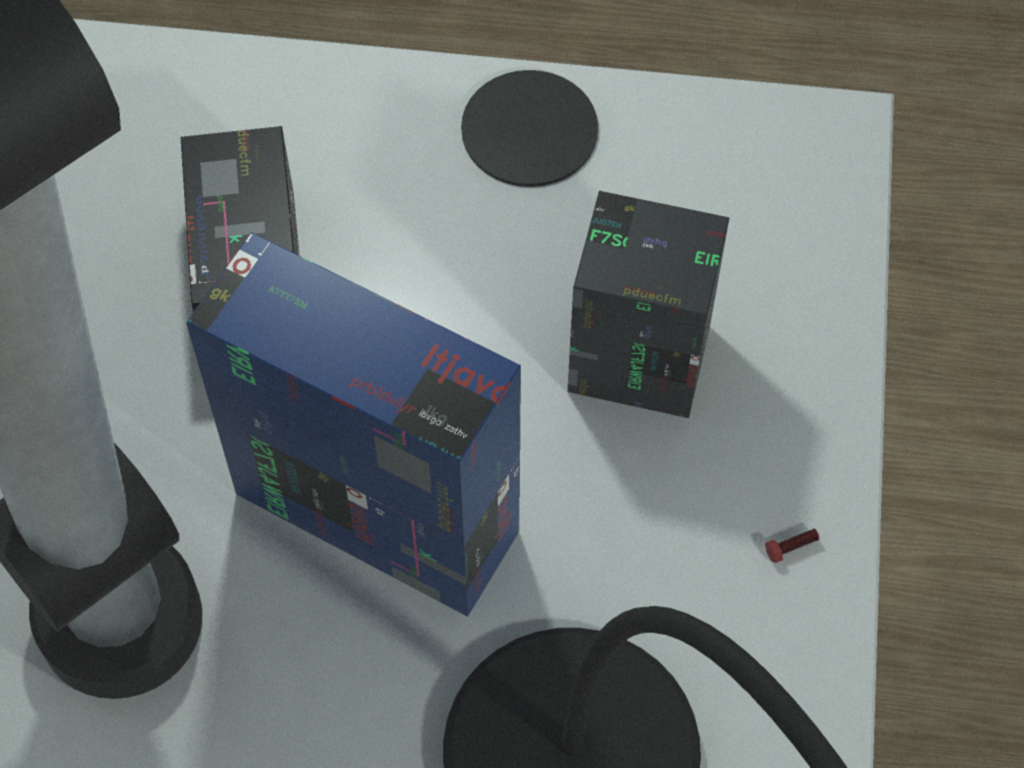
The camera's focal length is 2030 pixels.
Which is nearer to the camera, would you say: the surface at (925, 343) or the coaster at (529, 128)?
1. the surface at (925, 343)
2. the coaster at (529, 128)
2
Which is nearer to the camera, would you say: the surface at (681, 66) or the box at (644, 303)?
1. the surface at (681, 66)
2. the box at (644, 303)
2
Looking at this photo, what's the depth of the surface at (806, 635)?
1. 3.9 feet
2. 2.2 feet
1
